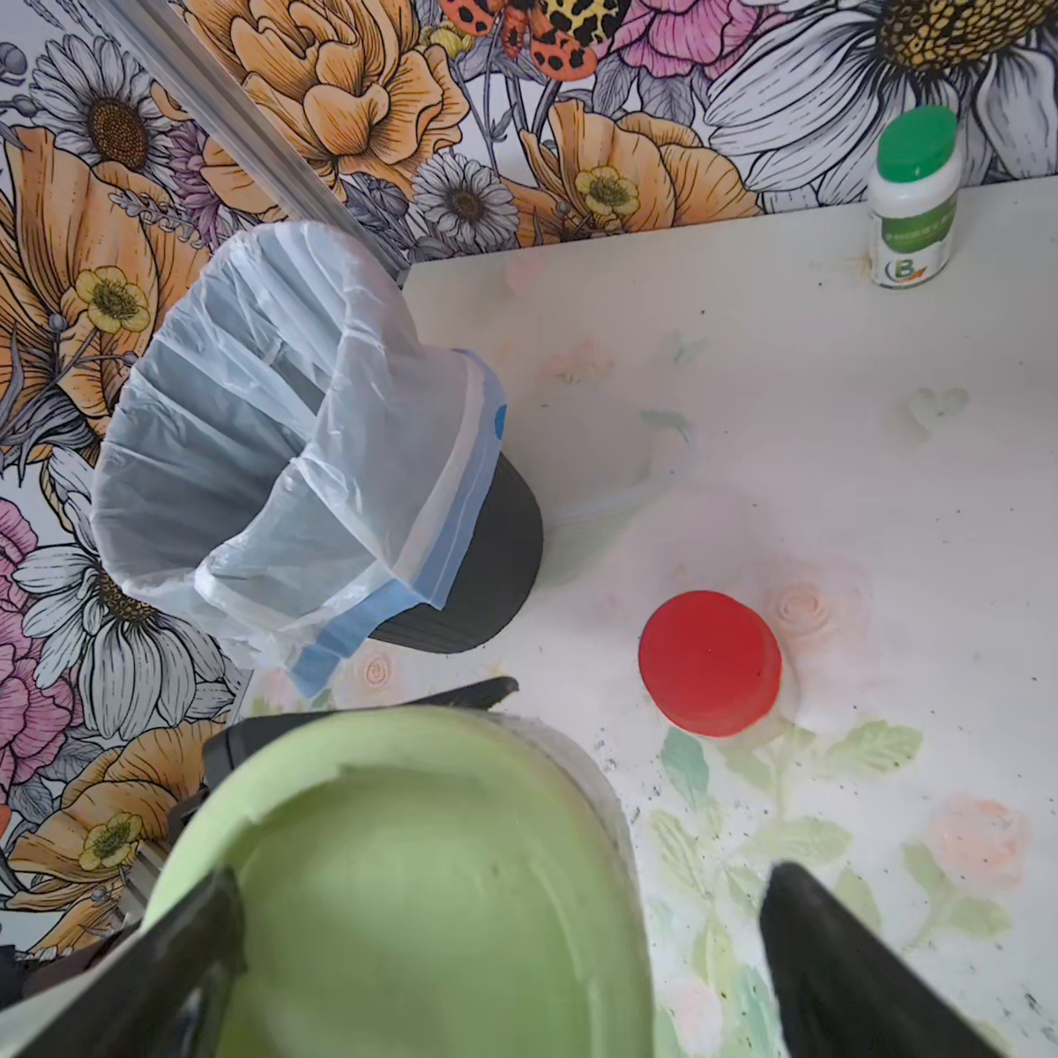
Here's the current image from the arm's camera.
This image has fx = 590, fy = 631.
- Quick one: depth of the red lid at pixel (707, 644) in cm? Answer in a sentence.
- I'd estimate 30.9 centimetres.
- width of the red lid at pixel (707, 644) in cm? Tell me briefly.
- About 6.7 centimetres, judging by the image.
- Give the depth of the green cap at pixel (919, 141) relative to the camera. [cm] Answer in a sentence.
- Its depth is about 35.9 centimetres.
